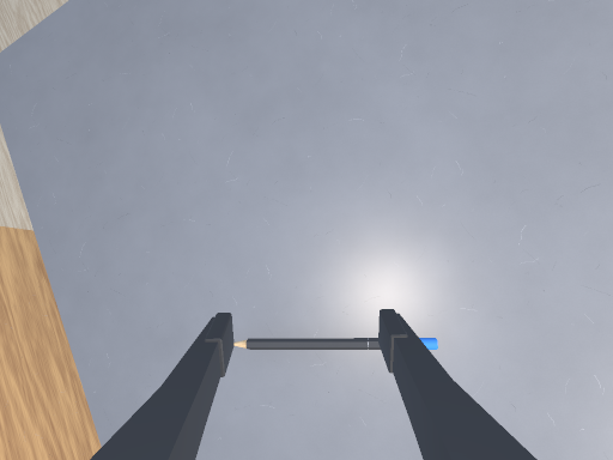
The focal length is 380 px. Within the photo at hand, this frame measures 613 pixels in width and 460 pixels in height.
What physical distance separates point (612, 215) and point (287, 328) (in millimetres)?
226

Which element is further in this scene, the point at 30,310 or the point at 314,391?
the point at 30,310

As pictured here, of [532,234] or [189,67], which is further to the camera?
[189,67]

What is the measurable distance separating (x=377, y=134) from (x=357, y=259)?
9.4cm

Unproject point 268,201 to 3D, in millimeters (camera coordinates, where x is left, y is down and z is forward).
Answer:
(30, -22, 296)

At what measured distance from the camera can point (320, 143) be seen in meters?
0.292

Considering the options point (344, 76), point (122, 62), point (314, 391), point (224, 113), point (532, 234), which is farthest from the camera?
point (122, 62)

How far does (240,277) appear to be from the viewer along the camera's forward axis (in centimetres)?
29.4

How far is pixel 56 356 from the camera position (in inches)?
25.54

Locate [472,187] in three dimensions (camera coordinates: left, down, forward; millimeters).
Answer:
(-115, -29, 260)

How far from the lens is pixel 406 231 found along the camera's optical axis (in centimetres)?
26.7

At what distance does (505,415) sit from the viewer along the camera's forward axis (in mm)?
237

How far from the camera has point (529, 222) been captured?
0.248 m

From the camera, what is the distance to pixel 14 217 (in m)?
1.169

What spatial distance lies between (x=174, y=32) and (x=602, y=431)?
436mm

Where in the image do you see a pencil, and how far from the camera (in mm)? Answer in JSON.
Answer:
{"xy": [322, 344], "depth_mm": 264}

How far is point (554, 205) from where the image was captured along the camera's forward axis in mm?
245

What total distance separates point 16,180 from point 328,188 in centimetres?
130.5
